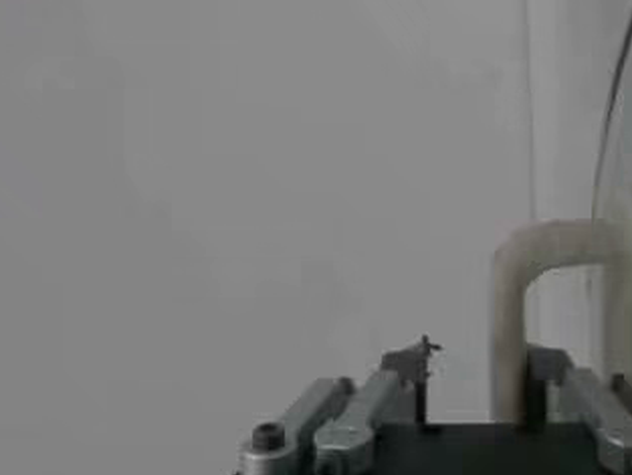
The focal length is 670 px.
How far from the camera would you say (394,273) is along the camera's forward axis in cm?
53.3

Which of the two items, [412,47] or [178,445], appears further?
[178,445]

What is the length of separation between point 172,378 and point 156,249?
0.341 feet

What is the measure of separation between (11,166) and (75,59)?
9.6 centimetres

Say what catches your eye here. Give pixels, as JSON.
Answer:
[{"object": "handle", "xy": [511, 306]}]

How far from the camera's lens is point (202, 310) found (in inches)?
21.71

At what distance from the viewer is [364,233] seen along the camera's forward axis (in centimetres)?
53.2

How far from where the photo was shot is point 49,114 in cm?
54.2

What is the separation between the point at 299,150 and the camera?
527 millimetres

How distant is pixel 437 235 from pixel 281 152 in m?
0.138

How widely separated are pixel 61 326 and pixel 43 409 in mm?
69

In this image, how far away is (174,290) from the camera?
551 millimetres

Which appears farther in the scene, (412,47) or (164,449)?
(164,449)

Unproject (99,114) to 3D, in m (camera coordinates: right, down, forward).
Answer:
(-0.162, -0.095, 0.538)

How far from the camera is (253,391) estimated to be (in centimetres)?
55.6

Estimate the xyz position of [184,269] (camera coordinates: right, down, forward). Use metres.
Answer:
(-0.100, 0.025, 0.548)

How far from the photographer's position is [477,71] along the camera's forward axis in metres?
0.501
